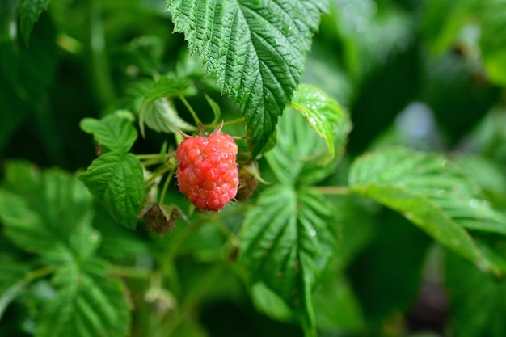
farther item, the green stem located at 332,190 vs the red raspberry located at 208,170: green stem
viewer distance to the raspberry plant stem located at 166,186 (centimeters): 24
